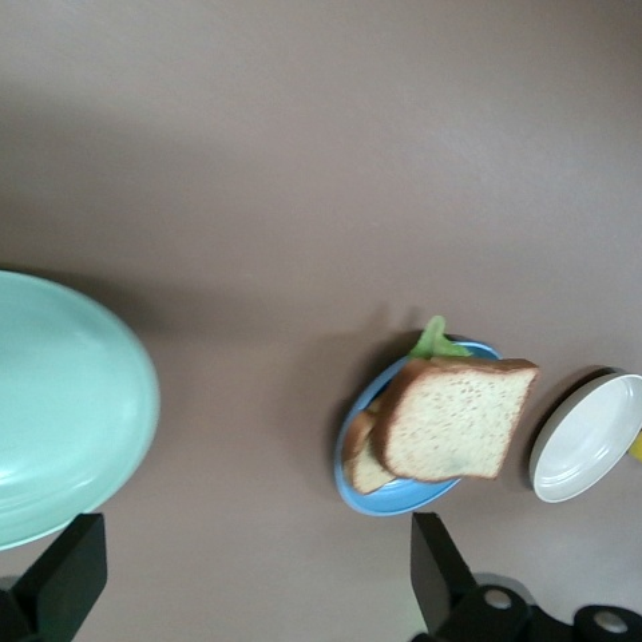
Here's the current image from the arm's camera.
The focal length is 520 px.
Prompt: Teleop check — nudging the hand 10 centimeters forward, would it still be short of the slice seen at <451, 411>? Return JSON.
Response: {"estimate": true}

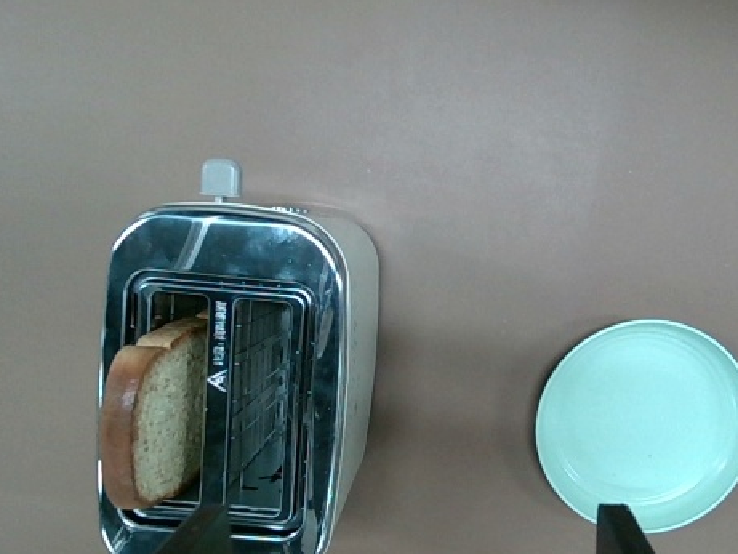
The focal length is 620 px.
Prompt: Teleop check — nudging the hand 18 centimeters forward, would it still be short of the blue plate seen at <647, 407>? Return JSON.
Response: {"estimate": true}

